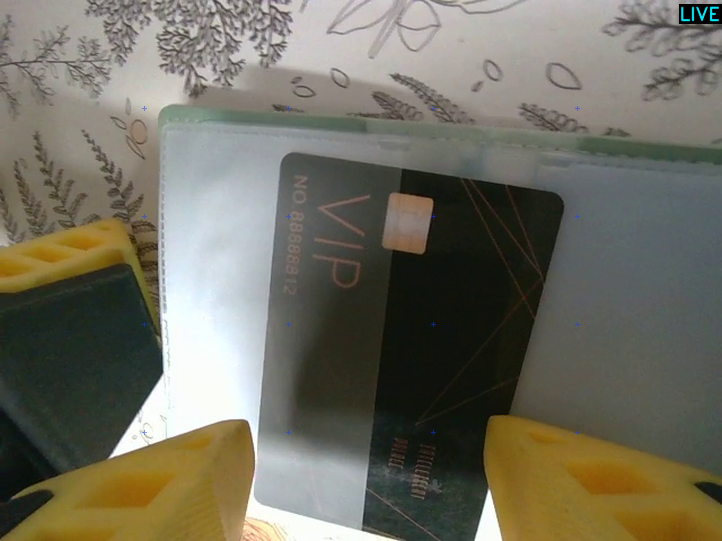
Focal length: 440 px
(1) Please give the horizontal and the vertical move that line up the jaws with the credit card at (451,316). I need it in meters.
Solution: right: 0.017 / up: 0.024
